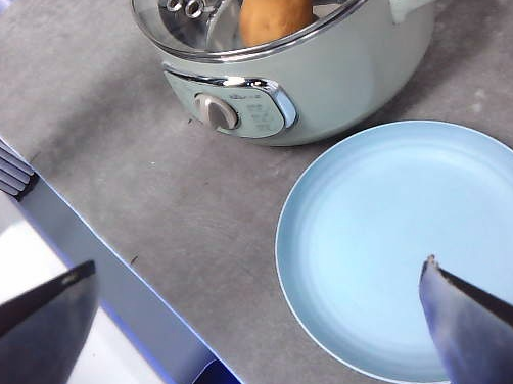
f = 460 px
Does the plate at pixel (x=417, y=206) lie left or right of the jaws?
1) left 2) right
2
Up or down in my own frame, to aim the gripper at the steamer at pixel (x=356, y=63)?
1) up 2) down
1
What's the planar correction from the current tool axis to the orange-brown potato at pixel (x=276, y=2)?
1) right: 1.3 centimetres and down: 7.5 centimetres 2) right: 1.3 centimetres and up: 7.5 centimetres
2
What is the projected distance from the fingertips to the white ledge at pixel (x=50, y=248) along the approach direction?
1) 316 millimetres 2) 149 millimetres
1
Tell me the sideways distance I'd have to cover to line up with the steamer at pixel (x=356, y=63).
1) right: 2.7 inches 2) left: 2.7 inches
1
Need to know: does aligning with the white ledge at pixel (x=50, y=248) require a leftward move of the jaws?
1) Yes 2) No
1
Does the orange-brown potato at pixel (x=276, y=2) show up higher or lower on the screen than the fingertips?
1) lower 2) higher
2
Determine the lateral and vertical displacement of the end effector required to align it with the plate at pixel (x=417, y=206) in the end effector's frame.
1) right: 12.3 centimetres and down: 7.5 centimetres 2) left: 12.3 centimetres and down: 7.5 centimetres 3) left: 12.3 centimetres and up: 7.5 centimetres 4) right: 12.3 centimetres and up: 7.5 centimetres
1
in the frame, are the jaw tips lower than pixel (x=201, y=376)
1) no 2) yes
1
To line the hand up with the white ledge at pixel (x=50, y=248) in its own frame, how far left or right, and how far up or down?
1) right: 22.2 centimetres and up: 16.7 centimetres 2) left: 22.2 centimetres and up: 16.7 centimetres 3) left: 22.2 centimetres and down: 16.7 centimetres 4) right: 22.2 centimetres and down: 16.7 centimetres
3
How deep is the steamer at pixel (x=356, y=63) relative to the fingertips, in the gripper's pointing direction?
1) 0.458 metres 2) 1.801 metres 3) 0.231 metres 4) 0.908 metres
3
